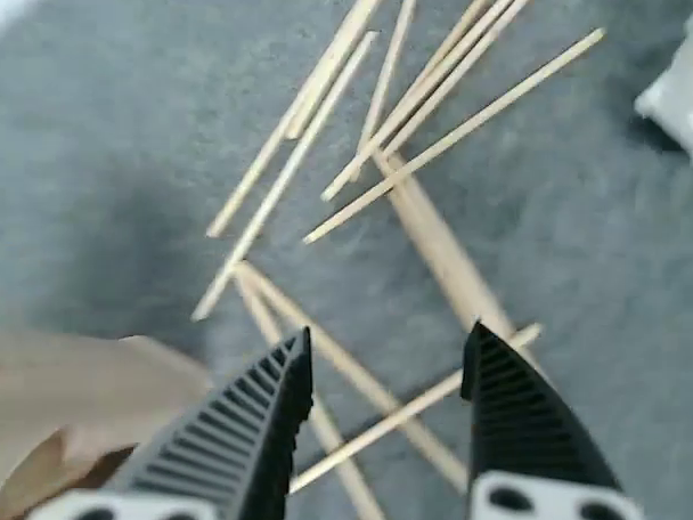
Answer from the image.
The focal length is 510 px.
closer one (point (11, 170), point (654, 427)): point (654, 427)
camera depth of point (237, 135): 318 millimeters
estimated depth of point (16, 281): 323 millimeters
point (106, 321) distance to camera: 305 millimeters
measured depth of point (342, 202): 294 millimeters
